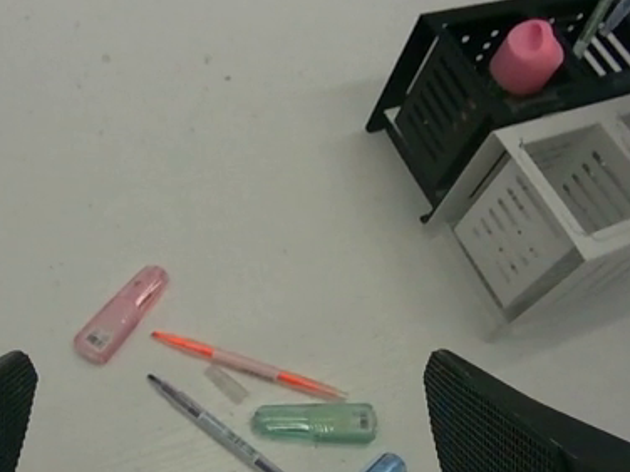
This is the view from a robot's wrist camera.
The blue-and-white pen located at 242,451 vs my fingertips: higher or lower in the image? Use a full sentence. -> In the image, the blue-and-white pen located at 242,451 appears lower than the fingertips.
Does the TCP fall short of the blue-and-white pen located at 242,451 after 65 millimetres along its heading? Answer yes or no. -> Yes
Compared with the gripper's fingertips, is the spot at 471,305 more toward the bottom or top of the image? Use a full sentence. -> The spot at 471,305 is nearer the top of the image than the gripper's fingertips.
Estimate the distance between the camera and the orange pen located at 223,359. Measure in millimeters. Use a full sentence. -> Looking through the camera, the orange pen located at 223,359 is about 459 millimetres away.
